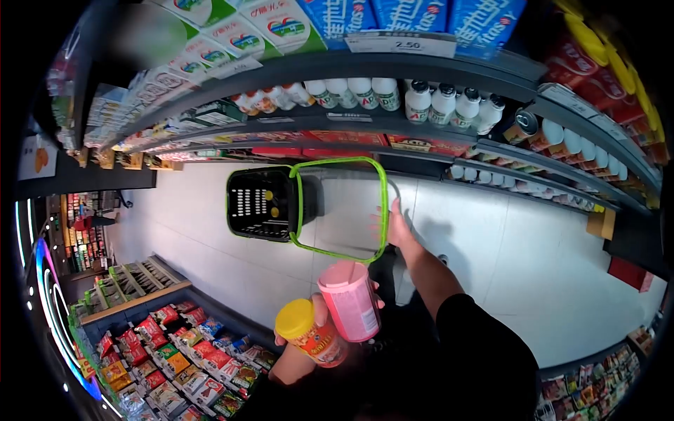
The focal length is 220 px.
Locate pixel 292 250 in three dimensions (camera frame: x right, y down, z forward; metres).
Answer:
(-0.368, 0.245, 1.417)

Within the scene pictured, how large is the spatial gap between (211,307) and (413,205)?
2.000 meters

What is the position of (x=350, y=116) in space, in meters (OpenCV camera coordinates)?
(0.008, -0.218, 0.448)

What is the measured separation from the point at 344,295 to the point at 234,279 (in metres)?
1.665

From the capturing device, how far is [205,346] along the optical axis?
47.20 inches

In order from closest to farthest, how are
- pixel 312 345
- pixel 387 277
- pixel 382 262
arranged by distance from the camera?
pixel 312 345 → pixel 387 277 → pixel 382 262

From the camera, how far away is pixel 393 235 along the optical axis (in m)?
0.639

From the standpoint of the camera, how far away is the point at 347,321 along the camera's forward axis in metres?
0.252

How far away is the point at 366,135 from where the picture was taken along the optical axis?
24.59 inches

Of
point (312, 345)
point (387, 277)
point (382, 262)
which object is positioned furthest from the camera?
point (382, 262)

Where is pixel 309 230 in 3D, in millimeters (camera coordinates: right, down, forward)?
(-239, 101, 1374)

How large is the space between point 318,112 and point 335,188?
0.799m

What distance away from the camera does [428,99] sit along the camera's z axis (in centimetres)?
33.5

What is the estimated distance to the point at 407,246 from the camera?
56.7 centimetres

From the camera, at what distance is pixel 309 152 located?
915 millimetres

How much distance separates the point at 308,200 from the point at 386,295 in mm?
698

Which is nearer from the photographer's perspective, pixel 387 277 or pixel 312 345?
pixel 312 345

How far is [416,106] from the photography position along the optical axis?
354 millimetres

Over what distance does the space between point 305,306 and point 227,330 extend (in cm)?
175.0

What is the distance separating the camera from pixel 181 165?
5.568 feet

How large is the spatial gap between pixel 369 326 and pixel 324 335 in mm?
62
